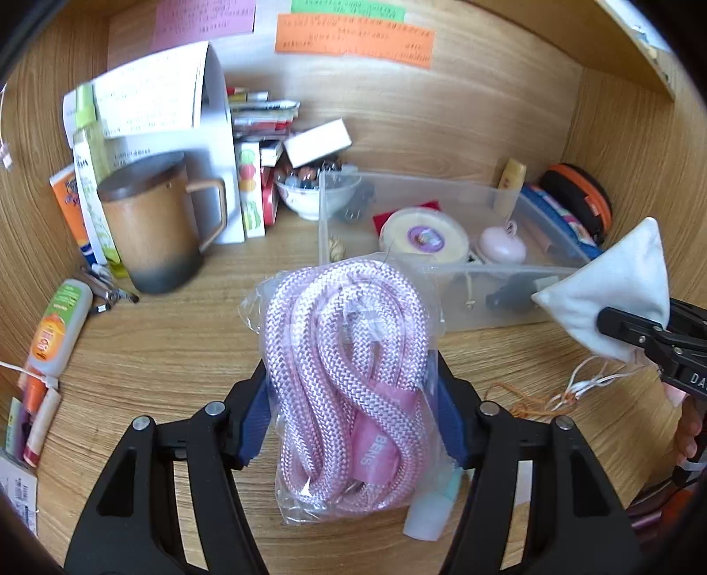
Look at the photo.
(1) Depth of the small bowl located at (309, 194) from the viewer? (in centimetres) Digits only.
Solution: 27.9
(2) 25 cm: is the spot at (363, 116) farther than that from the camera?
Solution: Yes.
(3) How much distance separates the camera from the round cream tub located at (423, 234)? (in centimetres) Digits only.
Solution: 19.9
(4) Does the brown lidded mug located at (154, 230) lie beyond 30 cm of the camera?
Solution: No.
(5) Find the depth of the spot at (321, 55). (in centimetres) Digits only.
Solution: 25.2
